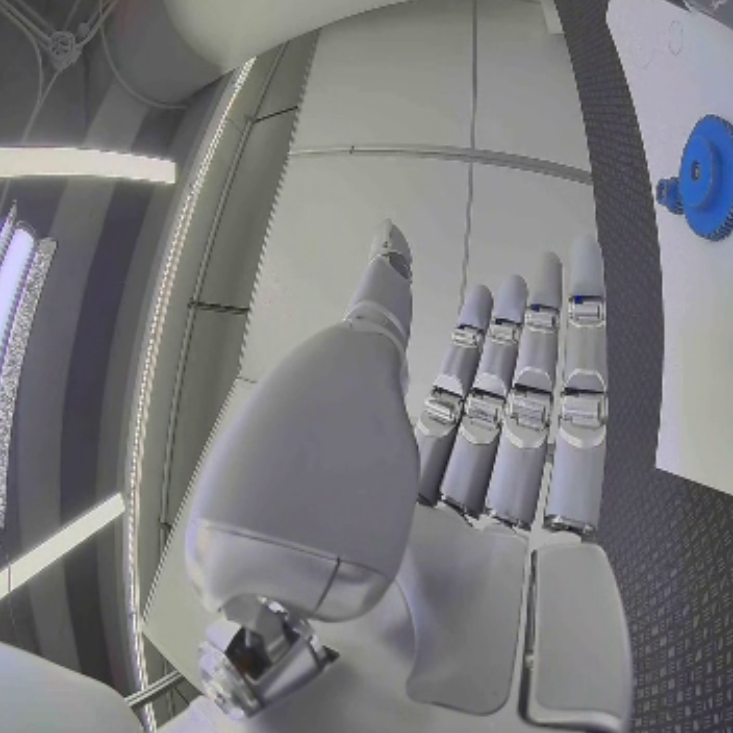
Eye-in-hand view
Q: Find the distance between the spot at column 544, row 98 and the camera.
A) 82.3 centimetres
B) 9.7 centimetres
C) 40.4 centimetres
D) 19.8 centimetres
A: A
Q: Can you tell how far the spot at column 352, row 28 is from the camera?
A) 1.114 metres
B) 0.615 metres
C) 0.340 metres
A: A
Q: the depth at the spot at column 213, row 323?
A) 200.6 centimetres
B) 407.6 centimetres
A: A
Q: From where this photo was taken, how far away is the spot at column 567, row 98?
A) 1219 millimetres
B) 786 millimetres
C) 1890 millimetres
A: B
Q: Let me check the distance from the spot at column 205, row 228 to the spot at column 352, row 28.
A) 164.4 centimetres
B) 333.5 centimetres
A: A
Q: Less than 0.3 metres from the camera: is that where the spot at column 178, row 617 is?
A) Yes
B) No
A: B
